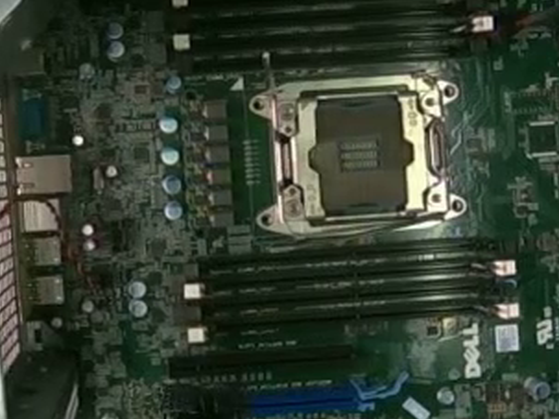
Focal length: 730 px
From the lens, pixel <205, 224> is about 13.9 inches away.
Seen from the camera, pixel <225, 111> lies at a depth of 13.8 inches.
The 3D distance between pixel <345, 211> and pixel <261, 71> comes to 3.1 inches.
Relative to the camera, pixel <261, 71> sits at a depth of 13.9 inches.
Pixel <200, 362> sits 13.8 inches from the camera.
